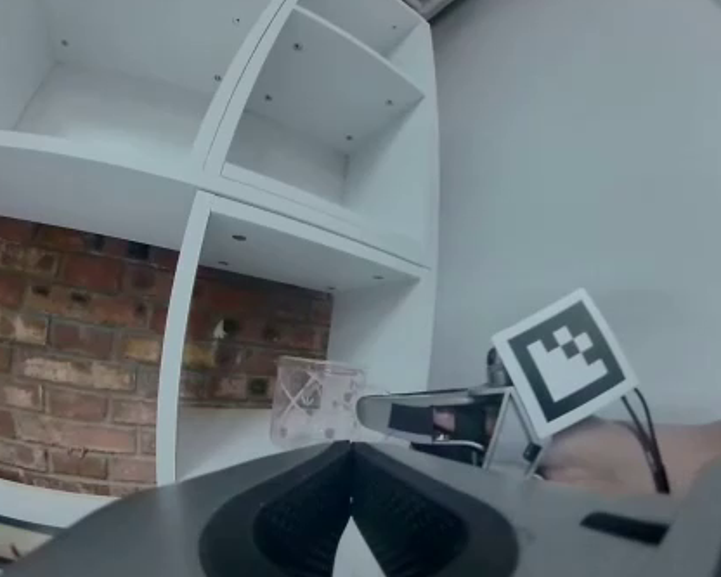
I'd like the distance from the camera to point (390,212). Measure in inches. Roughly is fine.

17

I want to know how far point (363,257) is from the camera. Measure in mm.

291

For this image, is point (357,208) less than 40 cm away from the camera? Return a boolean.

false

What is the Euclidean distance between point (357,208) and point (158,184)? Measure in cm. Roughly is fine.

38

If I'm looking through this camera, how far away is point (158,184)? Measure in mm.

188

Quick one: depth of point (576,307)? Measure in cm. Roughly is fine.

13

